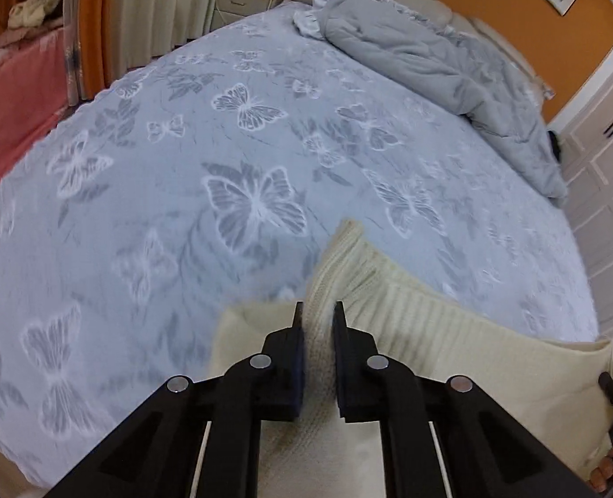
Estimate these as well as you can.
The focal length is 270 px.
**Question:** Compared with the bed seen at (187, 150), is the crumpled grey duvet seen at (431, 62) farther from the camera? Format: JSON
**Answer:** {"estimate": true}

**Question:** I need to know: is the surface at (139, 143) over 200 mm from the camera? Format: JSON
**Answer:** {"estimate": true}

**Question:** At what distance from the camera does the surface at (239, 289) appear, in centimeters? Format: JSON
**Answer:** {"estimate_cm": 25.3}

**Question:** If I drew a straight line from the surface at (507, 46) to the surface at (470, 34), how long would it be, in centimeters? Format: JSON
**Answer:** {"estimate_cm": 41.7}

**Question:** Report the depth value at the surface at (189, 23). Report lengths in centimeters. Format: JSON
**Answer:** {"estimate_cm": 107.4}

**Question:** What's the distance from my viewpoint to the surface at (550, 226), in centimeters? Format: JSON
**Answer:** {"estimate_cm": 73.4}

